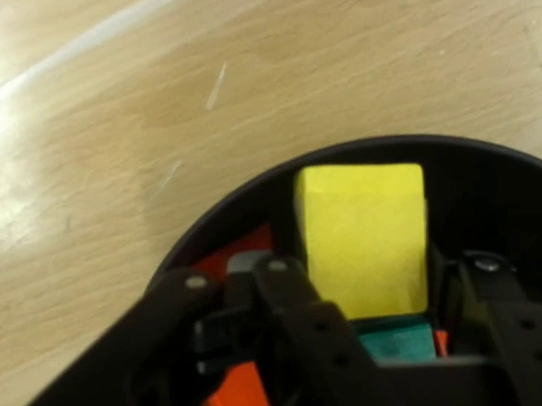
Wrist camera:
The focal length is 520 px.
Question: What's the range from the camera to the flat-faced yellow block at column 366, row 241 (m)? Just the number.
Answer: 0.147

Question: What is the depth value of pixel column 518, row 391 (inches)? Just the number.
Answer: 3.0

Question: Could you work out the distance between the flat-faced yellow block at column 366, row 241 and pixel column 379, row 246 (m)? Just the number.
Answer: 0.004

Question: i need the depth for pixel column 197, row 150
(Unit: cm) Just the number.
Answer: 20.9

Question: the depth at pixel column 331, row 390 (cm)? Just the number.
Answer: 7.6

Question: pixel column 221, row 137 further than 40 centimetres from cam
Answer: No

